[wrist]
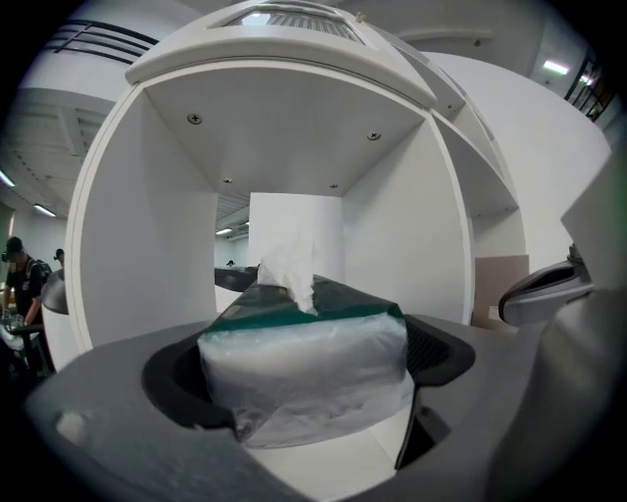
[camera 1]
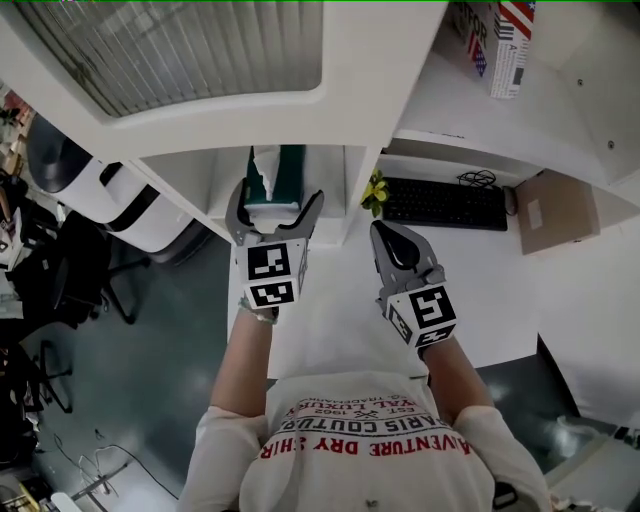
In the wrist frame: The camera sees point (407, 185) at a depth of 139mm.
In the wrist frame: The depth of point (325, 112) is 107mm.
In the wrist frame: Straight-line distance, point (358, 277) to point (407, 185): 168mm.
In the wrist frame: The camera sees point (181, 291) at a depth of 138mm.
